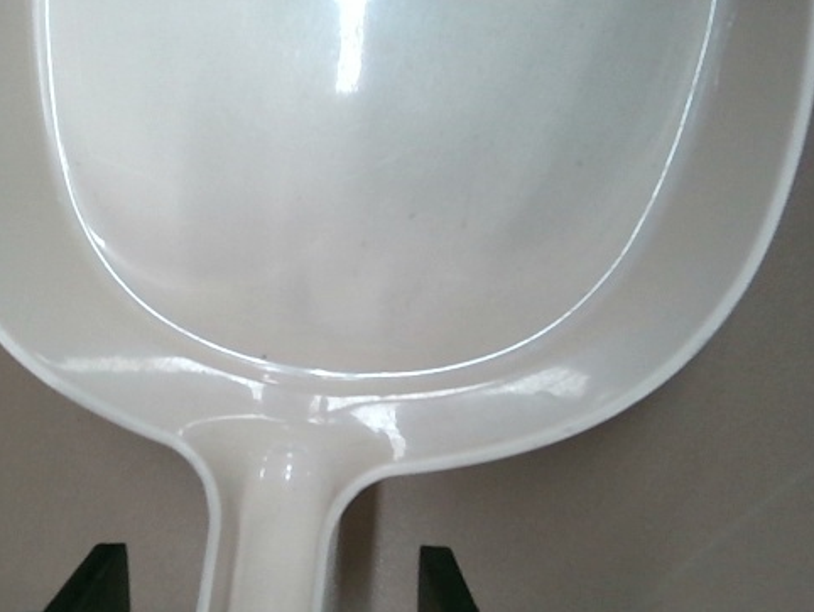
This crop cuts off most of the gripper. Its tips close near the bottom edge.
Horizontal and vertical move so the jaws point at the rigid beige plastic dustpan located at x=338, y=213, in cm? 1.8 right and 10.1 up
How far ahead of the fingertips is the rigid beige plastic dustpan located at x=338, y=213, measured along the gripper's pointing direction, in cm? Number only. 5.2
